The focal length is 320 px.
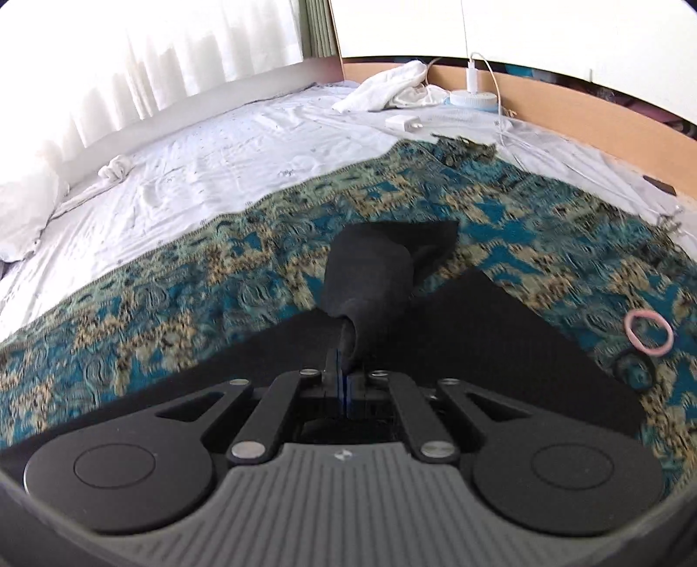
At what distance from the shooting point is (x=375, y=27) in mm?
936

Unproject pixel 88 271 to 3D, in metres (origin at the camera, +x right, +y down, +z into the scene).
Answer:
(-0.472, -0.010, 0.463)

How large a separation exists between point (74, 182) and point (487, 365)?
172.3 cm

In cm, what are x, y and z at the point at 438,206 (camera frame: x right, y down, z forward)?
(11.6, -8.7, 38.4)

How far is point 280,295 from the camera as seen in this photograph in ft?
1.066

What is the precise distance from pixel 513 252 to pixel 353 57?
4.231 ft

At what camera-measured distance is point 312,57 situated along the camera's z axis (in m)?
1.331

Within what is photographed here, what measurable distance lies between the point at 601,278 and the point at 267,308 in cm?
33.4

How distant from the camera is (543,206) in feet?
1.116

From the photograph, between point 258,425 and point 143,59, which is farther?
point 143,59

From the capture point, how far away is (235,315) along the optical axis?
31.5 centimetres

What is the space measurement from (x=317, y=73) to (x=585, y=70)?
1.319 metres

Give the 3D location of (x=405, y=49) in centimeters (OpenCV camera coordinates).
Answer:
(20.3, -76.3, 88.3)

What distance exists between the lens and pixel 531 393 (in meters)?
0.193

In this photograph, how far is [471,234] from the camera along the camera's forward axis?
33.3cm

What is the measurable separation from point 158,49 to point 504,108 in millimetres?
1404

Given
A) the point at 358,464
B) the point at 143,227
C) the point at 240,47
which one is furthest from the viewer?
the point at 240,47

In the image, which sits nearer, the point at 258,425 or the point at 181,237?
the point at 258,425

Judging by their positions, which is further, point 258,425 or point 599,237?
point 599,237

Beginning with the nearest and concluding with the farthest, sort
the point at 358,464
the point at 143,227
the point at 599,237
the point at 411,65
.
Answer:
the point at 358,464
the point at 599,237
the point at 143,227
the point at 411,65

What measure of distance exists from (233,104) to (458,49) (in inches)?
42.18

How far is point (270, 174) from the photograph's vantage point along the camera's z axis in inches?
23.00

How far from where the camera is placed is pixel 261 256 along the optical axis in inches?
15.16
